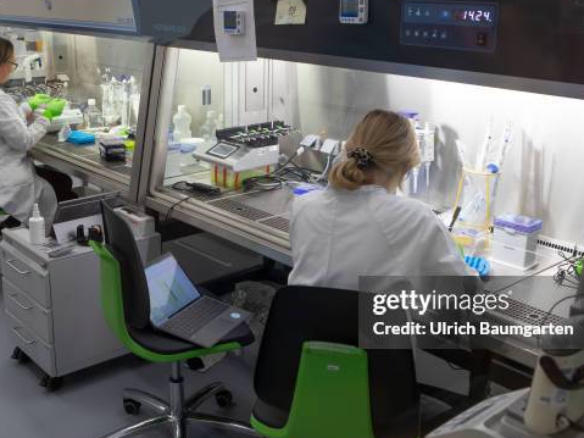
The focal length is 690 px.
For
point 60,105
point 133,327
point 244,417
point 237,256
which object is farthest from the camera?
point 60,105

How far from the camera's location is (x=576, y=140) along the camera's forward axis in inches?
86.7

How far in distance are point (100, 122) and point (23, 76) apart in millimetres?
661

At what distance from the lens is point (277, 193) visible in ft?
9.70

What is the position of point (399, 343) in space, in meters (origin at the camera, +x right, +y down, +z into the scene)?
(0.27, 0.31, 1.71)

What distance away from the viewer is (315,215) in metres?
1.88

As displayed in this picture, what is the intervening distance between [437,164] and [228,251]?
4.05ft

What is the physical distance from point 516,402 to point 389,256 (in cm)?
61

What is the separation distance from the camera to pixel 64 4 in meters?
3.34

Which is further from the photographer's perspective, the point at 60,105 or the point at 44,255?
the point at 60,105

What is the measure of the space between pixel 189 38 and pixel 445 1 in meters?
1.16

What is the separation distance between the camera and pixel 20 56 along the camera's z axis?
13.9ft

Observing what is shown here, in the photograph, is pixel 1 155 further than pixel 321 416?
Yes

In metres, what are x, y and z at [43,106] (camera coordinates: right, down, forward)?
(-1.48, -0.67, 4.08)

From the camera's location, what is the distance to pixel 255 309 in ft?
10.4

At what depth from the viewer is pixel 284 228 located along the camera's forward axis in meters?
2.54

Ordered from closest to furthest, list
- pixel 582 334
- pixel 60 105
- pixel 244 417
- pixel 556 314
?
pixel 582 334, pixel 556 314, pixel 244 417, pixel 60 105

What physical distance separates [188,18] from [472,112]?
3.72 feet

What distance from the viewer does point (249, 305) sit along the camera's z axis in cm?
320

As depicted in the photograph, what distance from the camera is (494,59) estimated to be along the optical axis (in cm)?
179

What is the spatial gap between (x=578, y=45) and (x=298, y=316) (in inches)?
36.5

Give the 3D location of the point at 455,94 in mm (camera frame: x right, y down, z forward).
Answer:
(598, -455, 2520)

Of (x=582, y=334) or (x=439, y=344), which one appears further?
(x=439, y=344)
